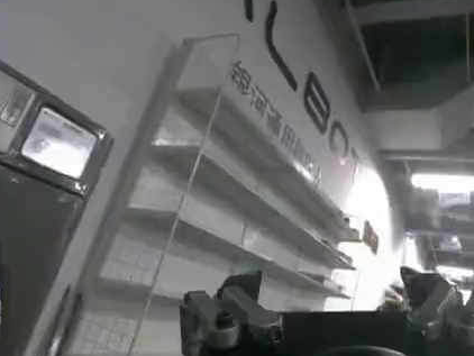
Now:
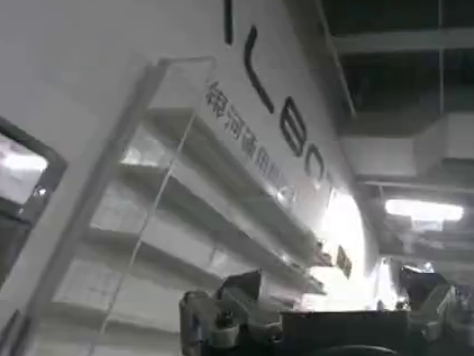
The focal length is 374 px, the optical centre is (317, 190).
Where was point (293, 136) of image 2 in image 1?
[317, 112]
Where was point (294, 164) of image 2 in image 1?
[319, 140]
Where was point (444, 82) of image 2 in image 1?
[470, 49]
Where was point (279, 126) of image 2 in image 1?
[302, 102]
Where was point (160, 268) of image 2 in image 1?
[195, 246]
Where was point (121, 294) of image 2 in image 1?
[161, 271]
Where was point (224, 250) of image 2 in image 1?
[255, 228]
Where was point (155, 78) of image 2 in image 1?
[181, 58]
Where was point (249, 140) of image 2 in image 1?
[274, 118]
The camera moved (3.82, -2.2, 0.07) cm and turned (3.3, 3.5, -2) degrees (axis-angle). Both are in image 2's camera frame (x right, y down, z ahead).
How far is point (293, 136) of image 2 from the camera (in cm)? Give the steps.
Same point in image 1: (317, 112)
Lens distortion: small
Without the rotation = (317, 112) rotated by (-3.3, -3.5, 2) degrees = (297, 134)
Parallax in x = 297 - 293 = 4 px, too small to triangulate
Depth ≈ 400.7 cm
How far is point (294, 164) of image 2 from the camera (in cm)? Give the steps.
Same point in image 1: (319, 140)
Lens distortion: small
Without the rotation = (319, 140) rotated by (-3.3, -3.5, 2) degrees = (298, 161)
Parallax in x = 298 - 294 = 4 px, too small to triangulate
Depth ≈ 407.7 cm
